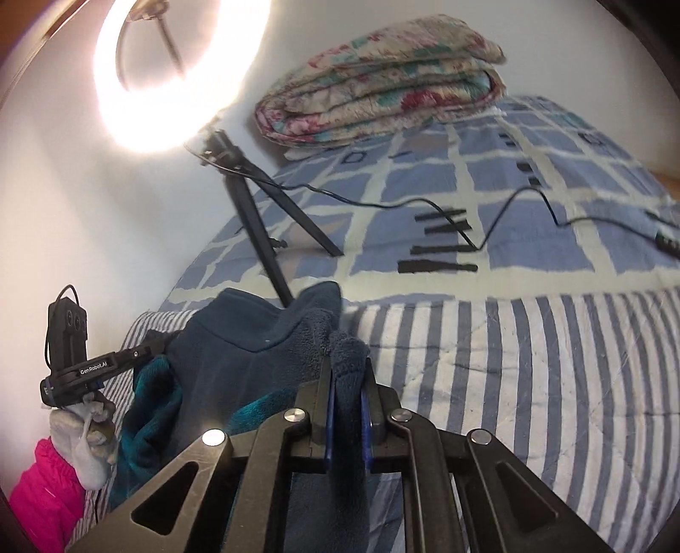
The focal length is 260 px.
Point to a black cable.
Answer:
(495,223)

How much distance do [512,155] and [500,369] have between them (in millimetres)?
382

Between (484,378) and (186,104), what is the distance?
341 mm

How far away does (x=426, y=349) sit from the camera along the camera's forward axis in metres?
0.171

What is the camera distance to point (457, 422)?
129 millimetres

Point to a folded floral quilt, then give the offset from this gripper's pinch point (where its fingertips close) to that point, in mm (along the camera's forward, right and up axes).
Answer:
(382, 81), offset (372, 103, 583)

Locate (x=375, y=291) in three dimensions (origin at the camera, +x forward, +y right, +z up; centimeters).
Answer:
(24.2, 3.1, 0.1)

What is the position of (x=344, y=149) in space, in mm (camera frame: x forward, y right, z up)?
(638, 7, 394)

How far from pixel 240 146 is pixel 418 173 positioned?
566mm

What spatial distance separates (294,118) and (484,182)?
1.976 ft

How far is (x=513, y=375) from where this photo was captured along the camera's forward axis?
5.16 inches

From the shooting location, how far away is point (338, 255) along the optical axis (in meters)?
0.307

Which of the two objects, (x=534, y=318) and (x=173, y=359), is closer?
(x=534, y=318)

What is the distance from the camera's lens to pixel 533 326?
145mm

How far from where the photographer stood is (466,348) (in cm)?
15.8

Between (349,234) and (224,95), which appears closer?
(224,95)

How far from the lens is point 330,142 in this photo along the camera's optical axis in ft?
2.200

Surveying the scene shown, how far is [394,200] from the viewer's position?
348 millimetres

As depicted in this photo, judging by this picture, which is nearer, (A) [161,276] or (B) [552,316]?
(B) [552,316]
